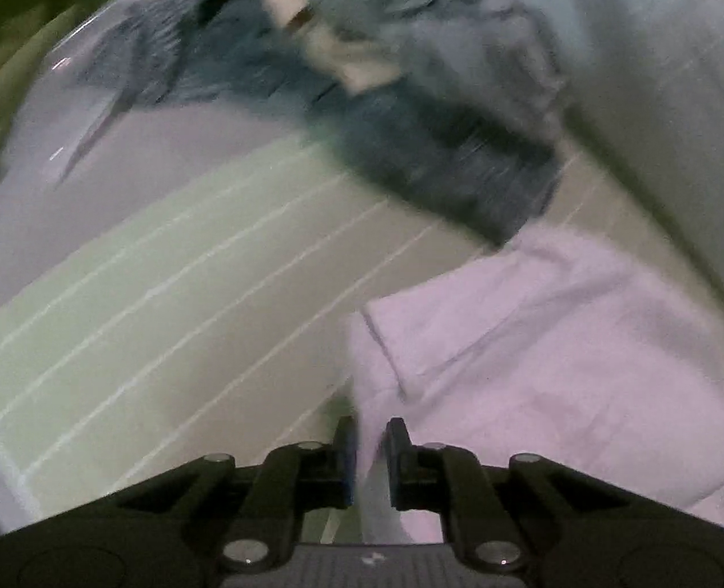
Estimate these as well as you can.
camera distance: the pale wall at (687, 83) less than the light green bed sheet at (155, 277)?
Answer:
no
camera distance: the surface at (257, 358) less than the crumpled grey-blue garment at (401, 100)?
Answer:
yes
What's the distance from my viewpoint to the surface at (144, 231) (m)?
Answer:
~0.262m
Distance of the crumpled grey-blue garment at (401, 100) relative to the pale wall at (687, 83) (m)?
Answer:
~0.313m
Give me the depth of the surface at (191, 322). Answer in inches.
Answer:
~9.4in
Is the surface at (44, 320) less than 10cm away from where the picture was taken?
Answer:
no
